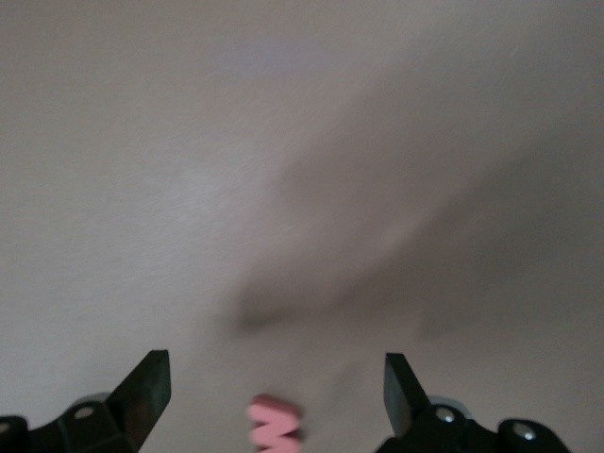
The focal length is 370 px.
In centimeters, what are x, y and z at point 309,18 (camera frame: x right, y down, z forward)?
(0.2, -9.6, 16.6)

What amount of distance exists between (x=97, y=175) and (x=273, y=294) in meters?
0.108

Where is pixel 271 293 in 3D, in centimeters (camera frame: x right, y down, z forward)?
(-1.7, 3.3, 18.5)

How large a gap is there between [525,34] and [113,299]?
0.236 metres

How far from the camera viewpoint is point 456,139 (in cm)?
16.8

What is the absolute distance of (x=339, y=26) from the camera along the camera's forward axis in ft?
0.541

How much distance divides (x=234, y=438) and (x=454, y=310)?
0.136 metres

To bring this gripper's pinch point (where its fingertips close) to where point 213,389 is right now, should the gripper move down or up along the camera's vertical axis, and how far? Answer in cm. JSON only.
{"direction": "down", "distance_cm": 2.7}

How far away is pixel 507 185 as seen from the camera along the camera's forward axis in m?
0.168

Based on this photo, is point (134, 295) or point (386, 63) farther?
point (134, 295)

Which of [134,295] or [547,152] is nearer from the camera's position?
[547,152]

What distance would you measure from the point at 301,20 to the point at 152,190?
10.8 centimetres

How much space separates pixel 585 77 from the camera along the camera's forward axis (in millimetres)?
160

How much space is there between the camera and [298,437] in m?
0.195

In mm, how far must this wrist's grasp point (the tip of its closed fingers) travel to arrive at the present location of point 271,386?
38

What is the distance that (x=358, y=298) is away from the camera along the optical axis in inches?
7.15

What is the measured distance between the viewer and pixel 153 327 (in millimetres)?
193

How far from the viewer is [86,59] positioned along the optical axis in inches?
6.95

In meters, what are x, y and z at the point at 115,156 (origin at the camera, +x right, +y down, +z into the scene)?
(-0.095, -0.036, 0.182)

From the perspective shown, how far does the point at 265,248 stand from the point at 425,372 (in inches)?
4.02

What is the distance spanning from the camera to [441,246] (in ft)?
0.574

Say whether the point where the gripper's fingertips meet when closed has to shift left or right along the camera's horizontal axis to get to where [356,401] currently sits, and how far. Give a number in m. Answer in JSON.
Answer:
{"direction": "right", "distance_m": 0.038}

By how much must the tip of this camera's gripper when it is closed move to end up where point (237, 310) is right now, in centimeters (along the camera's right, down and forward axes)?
(-2.4, -1.8, 2.4)

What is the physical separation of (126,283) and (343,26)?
0.166m
